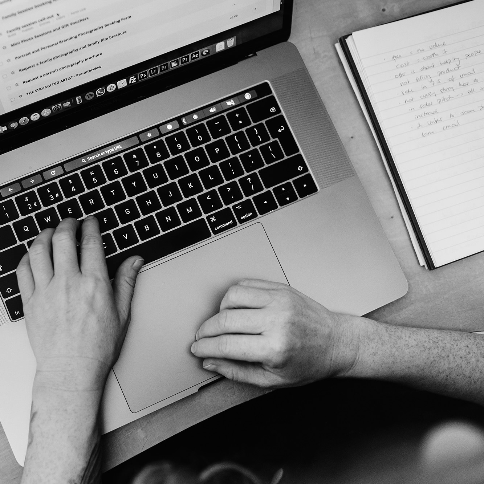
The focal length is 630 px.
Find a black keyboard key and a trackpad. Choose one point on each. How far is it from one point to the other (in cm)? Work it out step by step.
Black keyboard key: pixel (161, 245), depth: about 51.7 cm
Trackpad: pixel (184, 313), depth: about 51.2 cm
Gap across the image: about 5.9 cm
Depth gap = 51.7 - 51.2 = 0.5 cm
Straight-line distance = sqrt(gap across the image^2 + depth gap^2) = sqrt(5.9^2 + 0.5^2) = 5.9 cm
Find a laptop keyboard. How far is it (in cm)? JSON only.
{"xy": [153, 187], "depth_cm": 52.3}
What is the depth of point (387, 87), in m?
0.56
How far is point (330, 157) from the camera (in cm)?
54.2
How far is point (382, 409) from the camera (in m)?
0.54
